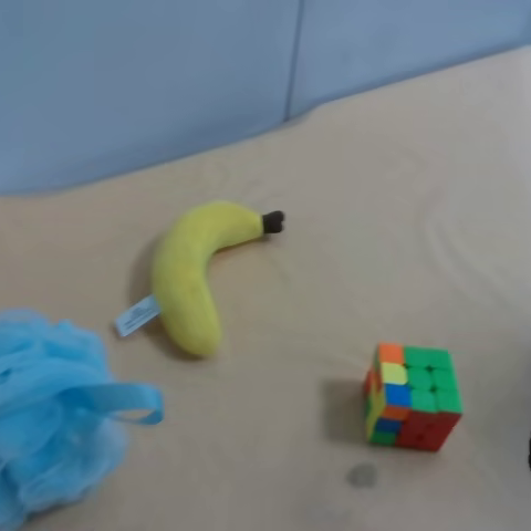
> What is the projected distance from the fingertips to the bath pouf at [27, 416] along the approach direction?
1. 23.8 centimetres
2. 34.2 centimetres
1.
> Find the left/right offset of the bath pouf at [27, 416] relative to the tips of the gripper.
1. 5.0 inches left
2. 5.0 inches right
1.
